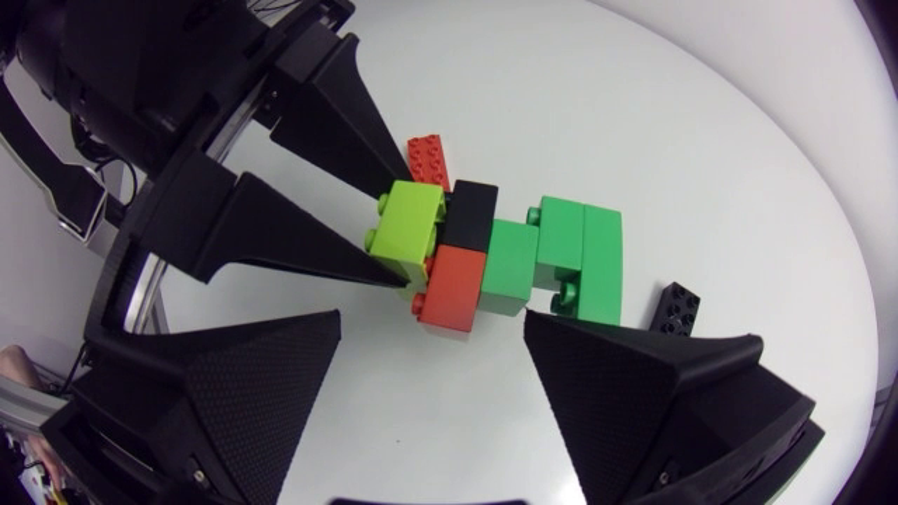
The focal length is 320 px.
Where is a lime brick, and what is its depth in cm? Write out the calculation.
Pixel: (400, 243)
Edges: (378, 226), (434, 240)
Apparent size = sqrt((434 - 378)^2 + (240 - 226)^2) = 58 px
Actual size ≈ 2.0 cm
Depth = focal length * actual size / apparent size = 320 * 2.0 / 58 = 11.0 cm
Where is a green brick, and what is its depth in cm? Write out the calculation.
Pixel: (507, 285)
Edges: (486, 264), (533, 272)
Apparent size = sqrt((533 - 486)^2 + (272 - 264)^2) = 48 px
Actual size ≈ 1.8 cm
Depth = focal length * actual size / apparent size = 320 * 1.8 / 48 = 12.0 cm
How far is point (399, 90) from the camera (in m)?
0.363
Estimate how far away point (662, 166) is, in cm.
26.7
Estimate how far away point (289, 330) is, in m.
0.076
